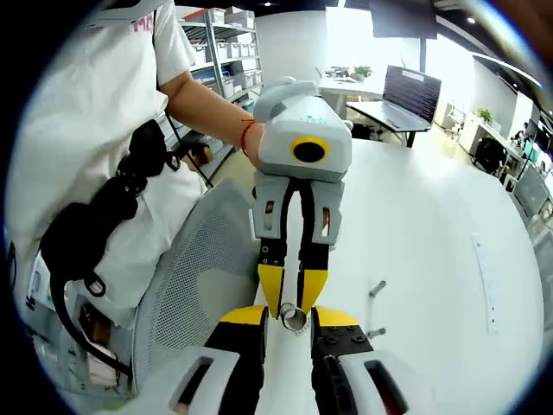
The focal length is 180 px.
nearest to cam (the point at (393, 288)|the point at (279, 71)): the point at (393, 288)
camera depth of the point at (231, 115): 0.225 metres
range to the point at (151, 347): 0.152 metres
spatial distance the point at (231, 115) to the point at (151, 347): 0.348 metres
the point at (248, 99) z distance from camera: 2.405 metres
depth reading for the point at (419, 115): 0.555 metres
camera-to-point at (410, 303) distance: 0.266 metres
